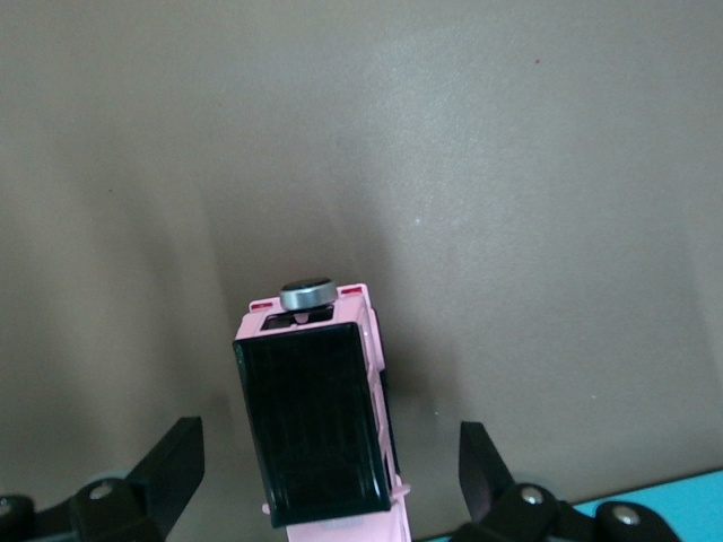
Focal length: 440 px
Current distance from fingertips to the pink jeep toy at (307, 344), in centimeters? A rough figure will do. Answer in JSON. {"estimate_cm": 5}
